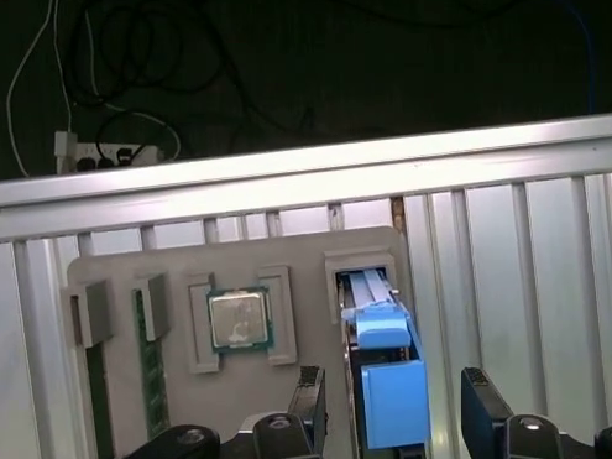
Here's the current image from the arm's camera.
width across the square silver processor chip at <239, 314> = 0.03 m.
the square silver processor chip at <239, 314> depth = 0.29 m.
